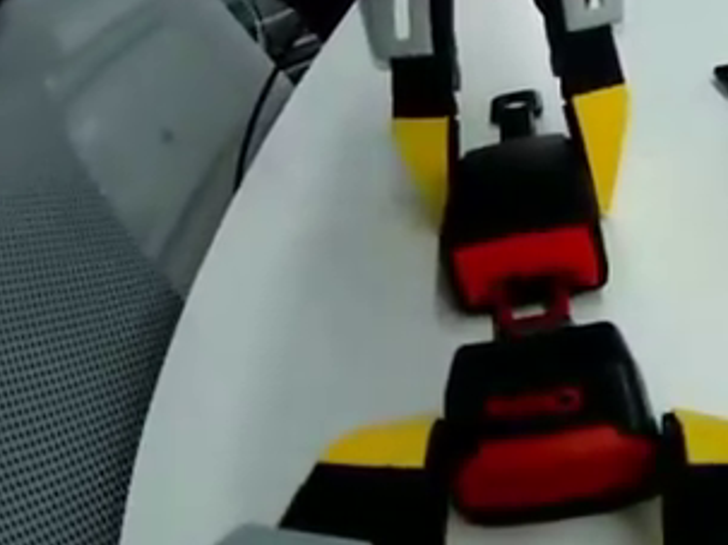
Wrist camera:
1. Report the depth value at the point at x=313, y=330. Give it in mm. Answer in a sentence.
From the lens, the point at x=313, y=330 is about 191 millimeters away.
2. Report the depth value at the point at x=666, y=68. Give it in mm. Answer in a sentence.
From the lens, the point at x=666, y=68 is about 231 millimeters away.
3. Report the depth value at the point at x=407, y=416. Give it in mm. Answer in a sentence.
From the lens, the point at x=407, y=416 is about 149 millimeters away.
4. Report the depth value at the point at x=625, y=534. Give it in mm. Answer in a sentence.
From the lens, the point at x=625, y=534 is about 99 millimeters away.
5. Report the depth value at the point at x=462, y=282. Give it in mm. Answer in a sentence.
From the lens, the point at x=462, y=282 is about 155 millimeters away.
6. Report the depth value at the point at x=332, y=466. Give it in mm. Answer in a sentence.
From the lens, the point at x=332, y=466 is about 92 millimeters away.
